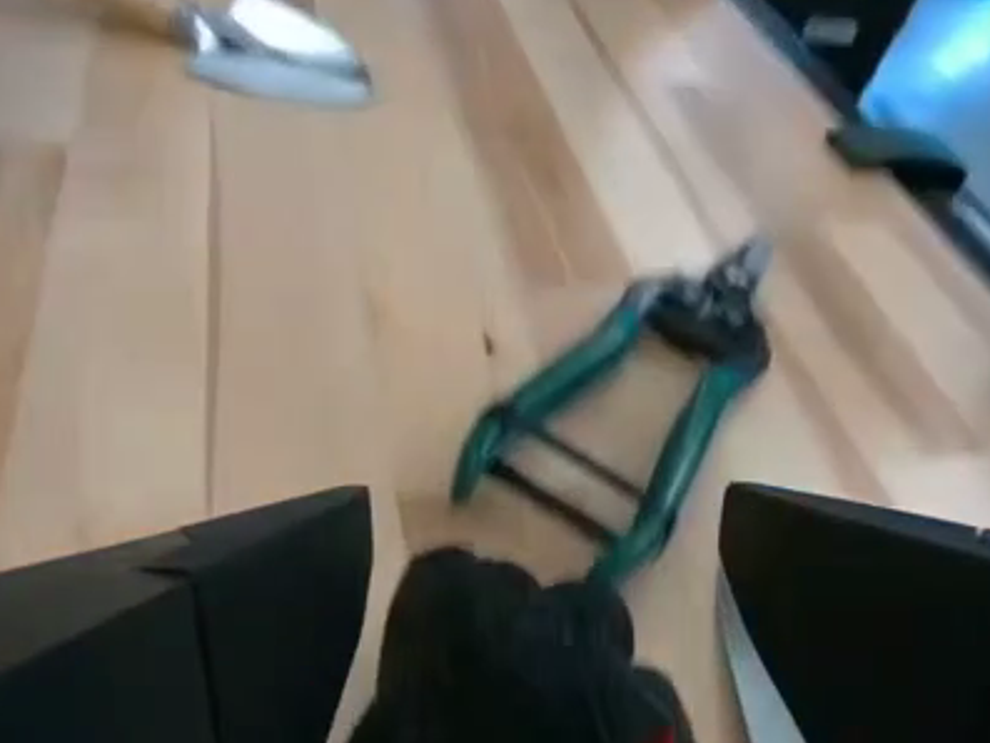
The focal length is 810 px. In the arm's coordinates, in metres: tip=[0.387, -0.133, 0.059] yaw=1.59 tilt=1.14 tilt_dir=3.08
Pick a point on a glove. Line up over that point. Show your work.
Glove: pixel (524, 701)
Spot straight below the gripper: (520, 608)
Gap right in the picture ≈ 0.000 m
Gap up in the picture ≈ -0.016 m
Picture right, in the arm's axes = (cos(yaw), sin(yaw)) = (cos(1.59), sin(1.59)) = (-0.019, 1.000)
Picture up, in the arm's axes = (-sin(yaw), cos(yaw)) = (-1.000, -0.019)
Move = gap right * picture right + gap up * picture up = 0.000 * (-0.019, 1.000) + (-0.016) * (-1.000, -0.019) = (0.016, 0.000) m
Goal = tip + move = (0.387, -0.133) + (0.016, 0.000) = (0.403, -0.133) m
Distance to move = sqrt(0.016^2 + 0.000^2) = 0.016 m
Lined up before the move (within 0.02 m)? 0.016 < 0.02, so yes
